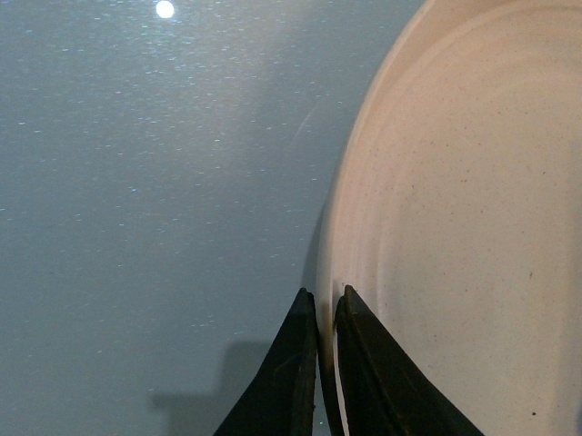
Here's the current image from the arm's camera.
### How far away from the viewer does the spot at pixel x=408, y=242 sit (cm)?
about 11.7 cm

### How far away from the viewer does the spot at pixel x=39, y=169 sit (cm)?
about 12.6 cm

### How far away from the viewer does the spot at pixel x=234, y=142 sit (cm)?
about 14.0 cm

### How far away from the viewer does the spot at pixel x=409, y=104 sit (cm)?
about 12.5 cm

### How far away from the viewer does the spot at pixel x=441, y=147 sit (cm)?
about 12.4 cm

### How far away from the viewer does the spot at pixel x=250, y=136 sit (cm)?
about 14.1 cm

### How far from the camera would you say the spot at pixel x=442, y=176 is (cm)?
about 12.2 cm

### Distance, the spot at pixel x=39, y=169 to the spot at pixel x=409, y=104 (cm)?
about 13.1 cm

